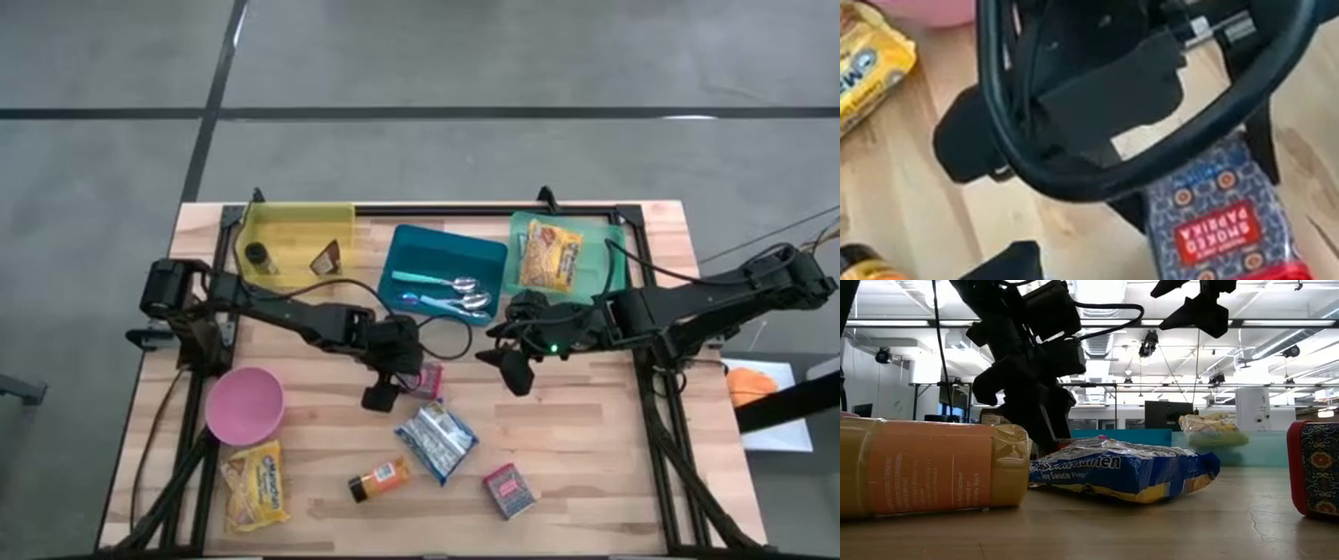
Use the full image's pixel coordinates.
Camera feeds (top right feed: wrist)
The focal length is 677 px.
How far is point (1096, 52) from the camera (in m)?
0.215
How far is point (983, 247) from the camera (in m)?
0.416
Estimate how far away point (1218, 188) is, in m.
0.317
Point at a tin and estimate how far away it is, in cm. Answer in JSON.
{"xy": [1228, 242], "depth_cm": 30.3}
